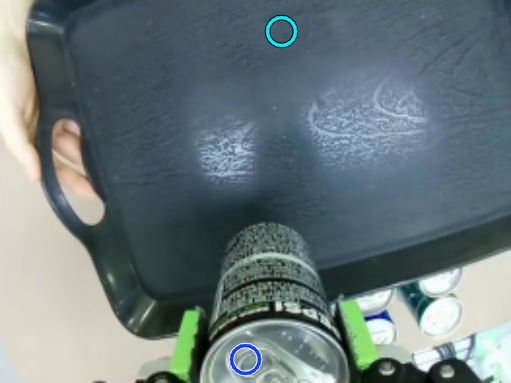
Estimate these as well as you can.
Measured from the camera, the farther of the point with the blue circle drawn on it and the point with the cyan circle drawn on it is the point with the cyan circle drawn on it.
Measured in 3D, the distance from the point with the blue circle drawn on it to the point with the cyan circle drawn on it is 22.5 centimeters.
